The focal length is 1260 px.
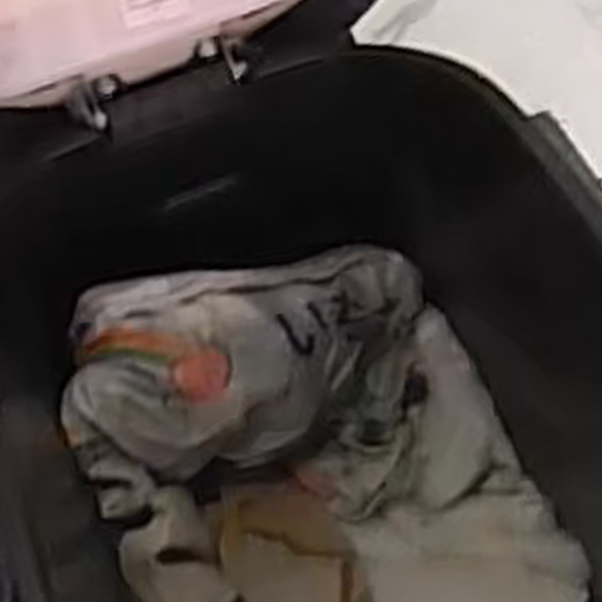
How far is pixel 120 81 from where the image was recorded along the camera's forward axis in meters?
0.750

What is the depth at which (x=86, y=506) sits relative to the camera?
0.720 meters

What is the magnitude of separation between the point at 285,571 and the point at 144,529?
0.352 ft

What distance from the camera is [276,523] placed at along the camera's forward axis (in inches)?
31.40

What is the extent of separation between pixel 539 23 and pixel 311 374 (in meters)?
1.385

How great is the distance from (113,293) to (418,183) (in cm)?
21.3

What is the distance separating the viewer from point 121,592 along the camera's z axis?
2.335ft

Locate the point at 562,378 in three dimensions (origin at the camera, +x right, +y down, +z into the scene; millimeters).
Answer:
(167, 50, 815)

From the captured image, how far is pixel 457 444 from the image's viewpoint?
79.6 centimetres

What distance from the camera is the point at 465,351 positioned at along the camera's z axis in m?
0.842

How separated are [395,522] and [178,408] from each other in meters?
0.167

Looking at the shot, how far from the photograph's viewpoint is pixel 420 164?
0.796 m

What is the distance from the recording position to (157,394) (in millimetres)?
711

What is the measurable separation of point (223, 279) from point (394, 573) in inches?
8.17

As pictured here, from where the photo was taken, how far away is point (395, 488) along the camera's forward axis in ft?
2.589

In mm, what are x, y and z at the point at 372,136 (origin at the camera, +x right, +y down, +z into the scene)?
(44, -102, 791)

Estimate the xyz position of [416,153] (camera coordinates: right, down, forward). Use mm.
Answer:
(71, -91, 789)

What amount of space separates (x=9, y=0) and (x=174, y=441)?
0.265m
